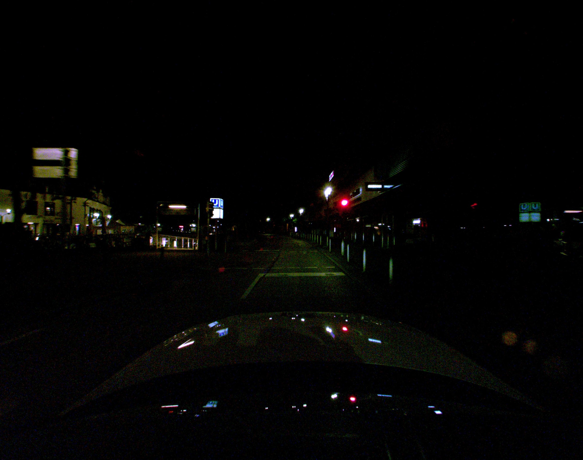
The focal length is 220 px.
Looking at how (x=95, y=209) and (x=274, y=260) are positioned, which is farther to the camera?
(x=95, y=209)

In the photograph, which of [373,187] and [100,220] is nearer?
[373,187]

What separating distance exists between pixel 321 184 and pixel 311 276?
112 feet

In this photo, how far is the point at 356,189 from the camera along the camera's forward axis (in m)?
16.4

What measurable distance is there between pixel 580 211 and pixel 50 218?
2023 inches

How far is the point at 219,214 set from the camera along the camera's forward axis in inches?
627

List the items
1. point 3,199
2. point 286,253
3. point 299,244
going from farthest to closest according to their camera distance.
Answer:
point 3,199 → point 299,244 → point 286,253

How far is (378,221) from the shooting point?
1639cm

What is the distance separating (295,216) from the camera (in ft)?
193

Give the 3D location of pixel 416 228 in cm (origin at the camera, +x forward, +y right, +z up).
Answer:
(1066, 592, 3)

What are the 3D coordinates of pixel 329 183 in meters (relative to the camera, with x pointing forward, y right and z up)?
(28.83, 4.47, 5.91)

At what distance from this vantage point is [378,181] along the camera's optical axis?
11.3 meters

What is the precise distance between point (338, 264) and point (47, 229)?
160 feet

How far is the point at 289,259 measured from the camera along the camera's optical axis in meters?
10.9

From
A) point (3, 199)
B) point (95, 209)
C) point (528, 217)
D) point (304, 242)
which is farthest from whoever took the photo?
point (95, 209)

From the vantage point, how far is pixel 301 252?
14263 mm

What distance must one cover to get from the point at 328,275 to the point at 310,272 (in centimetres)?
75

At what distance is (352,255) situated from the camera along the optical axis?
465 inches

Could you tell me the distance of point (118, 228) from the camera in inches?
1537

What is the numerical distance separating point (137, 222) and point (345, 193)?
70.4 metres

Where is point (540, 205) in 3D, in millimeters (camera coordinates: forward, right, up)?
(6030, 6764, 627)

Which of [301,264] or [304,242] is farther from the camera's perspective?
[304,242]

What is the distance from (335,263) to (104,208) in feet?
204
